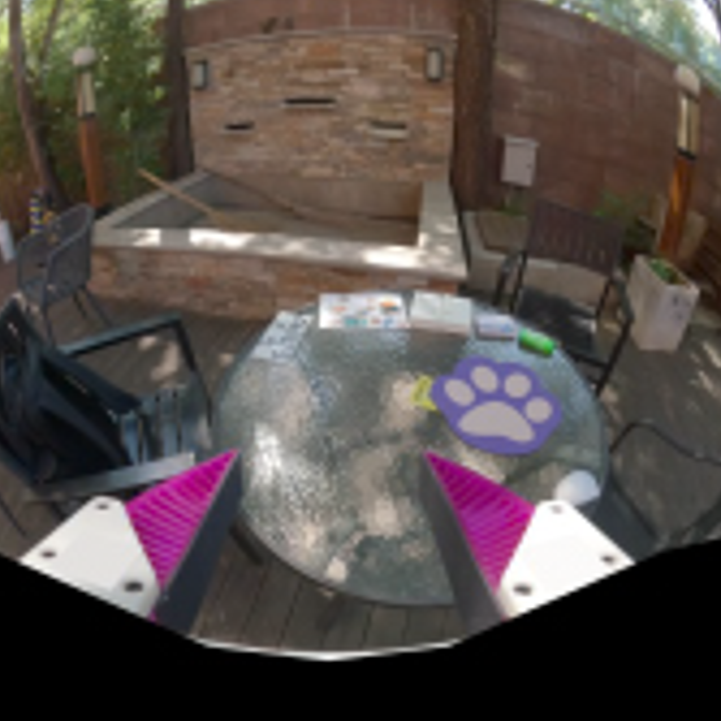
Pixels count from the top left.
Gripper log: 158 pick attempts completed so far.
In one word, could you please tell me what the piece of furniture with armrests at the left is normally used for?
Sitting
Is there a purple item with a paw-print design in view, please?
Yes, there is.
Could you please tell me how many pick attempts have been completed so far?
So far, 158 pick attempts have been completed.
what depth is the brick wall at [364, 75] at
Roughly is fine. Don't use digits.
two hundred fifty-eight centimetres
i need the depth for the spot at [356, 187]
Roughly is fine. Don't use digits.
three hundred thirty-one centimetres
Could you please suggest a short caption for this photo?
Robot gripper at a patio table
